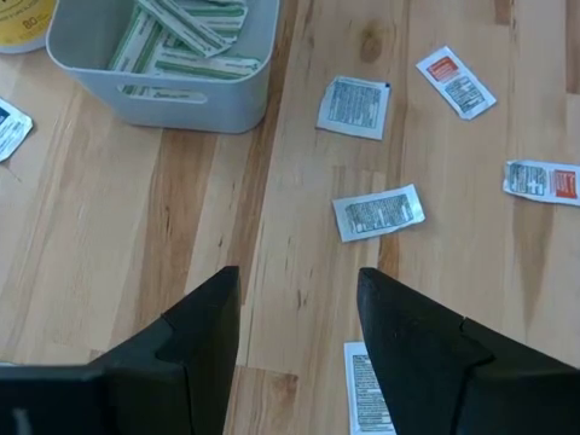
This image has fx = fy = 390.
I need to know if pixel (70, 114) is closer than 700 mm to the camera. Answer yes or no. Yes
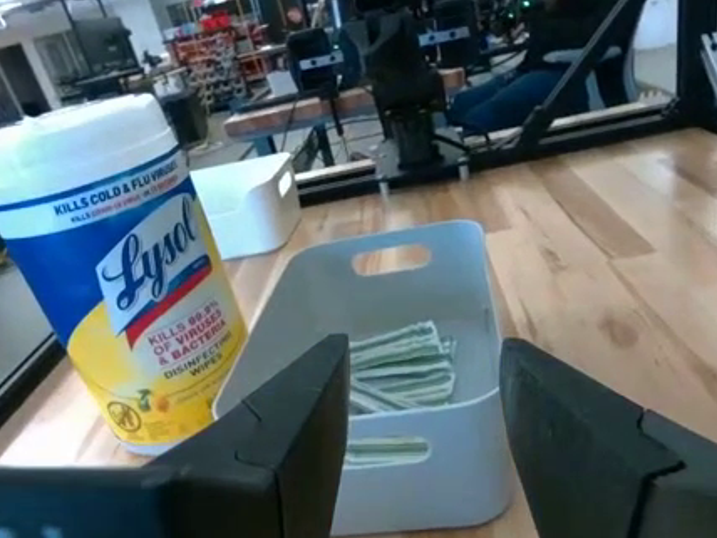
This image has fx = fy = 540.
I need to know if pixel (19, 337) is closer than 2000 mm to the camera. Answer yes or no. No
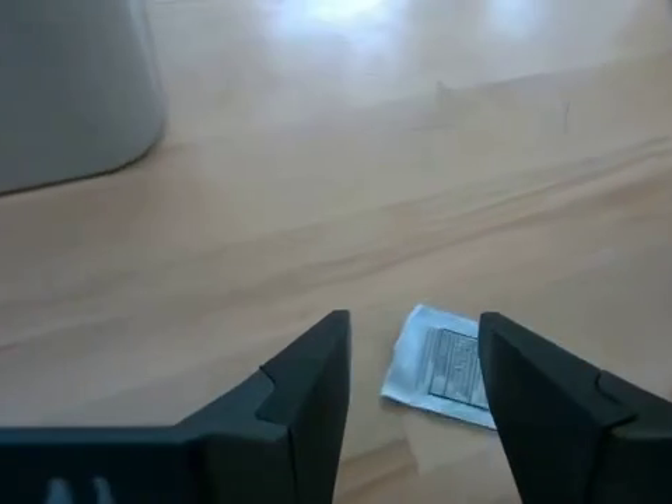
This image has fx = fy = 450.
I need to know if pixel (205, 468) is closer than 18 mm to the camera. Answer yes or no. No
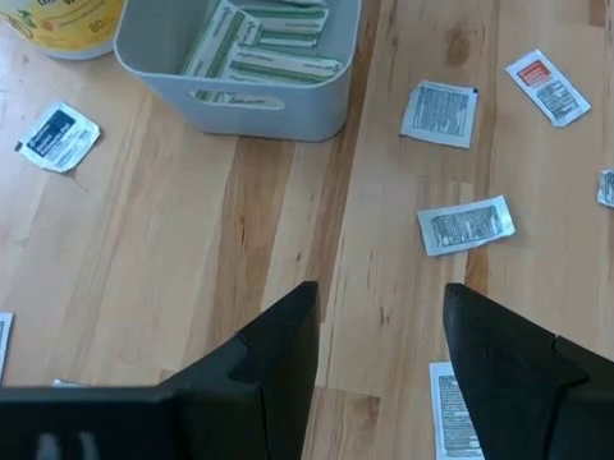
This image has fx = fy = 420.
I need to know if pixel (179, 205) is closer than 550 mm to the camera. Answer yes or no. Yes
